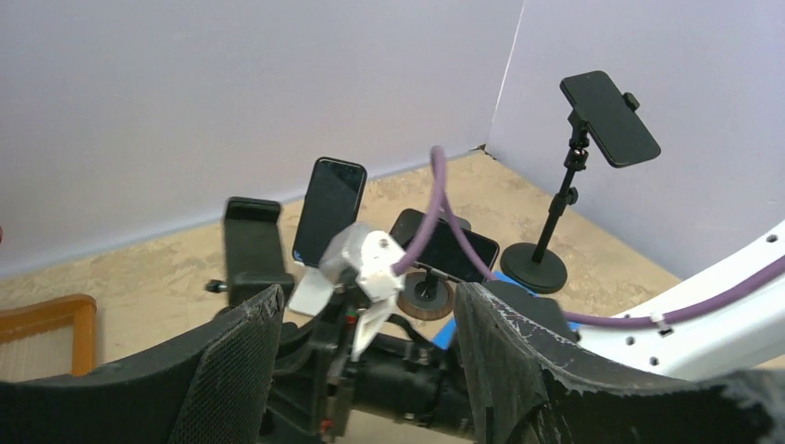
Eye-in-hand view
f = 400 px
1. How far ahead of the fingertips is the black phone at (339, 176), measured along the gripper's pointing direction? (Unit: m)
0.336 m
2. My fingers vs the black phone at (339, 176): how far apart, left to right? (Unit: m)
0.073 m to the left
